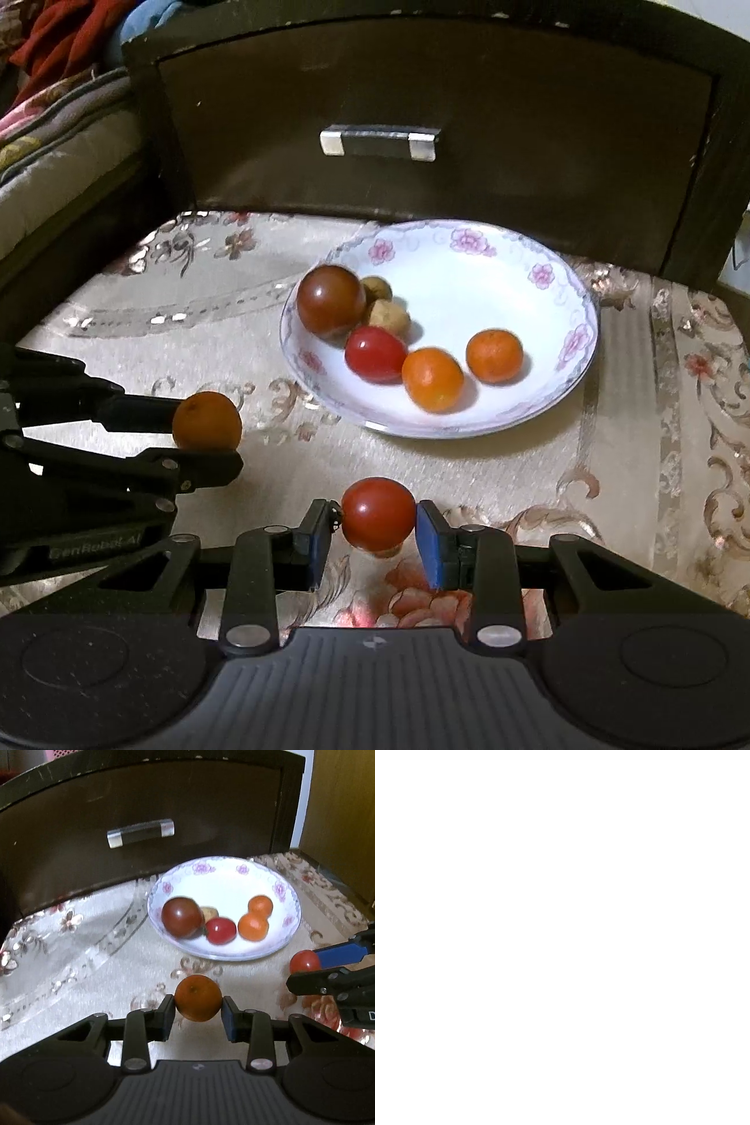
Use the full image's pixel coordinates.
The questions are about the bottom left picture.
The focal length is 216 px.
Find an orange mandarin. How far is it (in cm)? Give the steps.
Pixel: (197, 997)
Opposite edges: (177, 987), (219, 1010)
Apparent size = sqrt((219 - 177)**2 + (1010 - 987)**2) = 48 px
True size ~ 3.4 cm
Depth = focal length * true size / apparent size = 216 * 3.4 / 48 = 15.3 cm
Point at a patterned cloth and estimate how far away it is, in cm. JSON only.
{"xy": [81, 958], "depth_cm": 22.8}
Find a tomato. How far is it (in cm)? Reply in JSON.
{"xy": [304, 961], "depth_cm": 16.0}
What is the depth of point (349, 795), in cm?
45.7
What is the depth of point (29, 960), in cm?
22.0
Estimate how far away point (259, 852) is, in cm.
34.4
